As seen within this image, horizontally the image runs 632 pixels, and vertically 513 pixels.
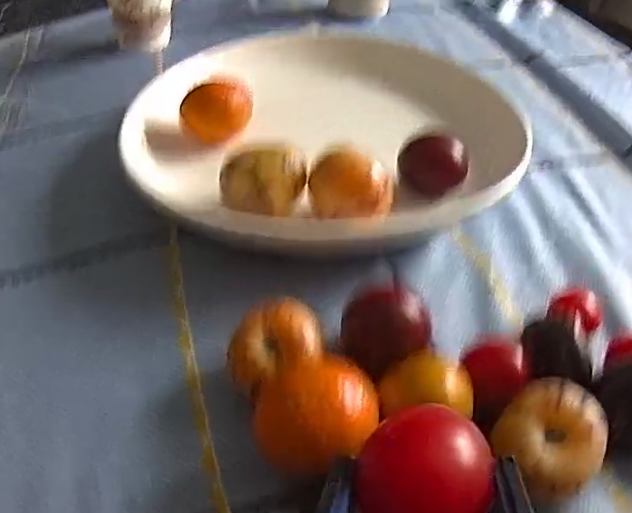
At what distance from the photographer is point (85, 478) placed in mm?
202

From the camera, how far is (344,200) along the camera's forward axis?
0.26m

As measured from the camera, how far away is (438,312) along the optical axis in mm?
263

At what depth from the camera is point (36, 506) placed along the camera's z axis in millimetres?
192

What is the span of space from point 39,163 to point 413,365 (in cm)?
31.0

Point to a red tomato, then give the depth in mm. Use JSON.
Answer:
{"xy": [424, 477], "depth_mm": 99}

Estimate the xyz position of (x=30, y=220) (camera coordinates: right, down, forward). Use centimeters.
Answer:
(-18.2, -2.8, 32.0)

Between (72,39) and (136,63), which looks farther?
(72,39)

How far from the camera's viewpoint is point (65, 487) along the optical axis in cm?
19.8

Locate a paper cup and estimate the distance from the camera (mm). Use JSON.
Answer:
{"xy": [140, 3], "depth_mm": 471}

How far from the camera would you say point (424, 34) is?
535mm

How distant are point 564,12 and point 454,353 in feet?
1.83

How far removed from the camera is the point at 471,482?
9.9 cm

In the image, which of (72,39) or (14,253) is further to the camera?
(72,39)

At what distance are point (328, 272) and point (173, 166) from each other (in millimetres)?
124

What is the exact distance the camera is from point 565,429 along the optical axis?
0.18 metres

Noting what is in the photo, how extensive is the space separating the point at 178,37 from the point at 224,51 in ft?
0.53

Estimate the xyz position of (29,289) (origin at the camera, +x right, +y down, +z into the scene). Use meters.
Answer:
(-0.159, 0.012, 0.278)

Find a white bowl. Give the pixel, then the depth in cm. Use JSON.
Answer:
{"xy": [483, 100], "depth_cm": 37.4}

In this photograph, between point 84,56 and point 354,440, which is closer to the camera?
point 354,440
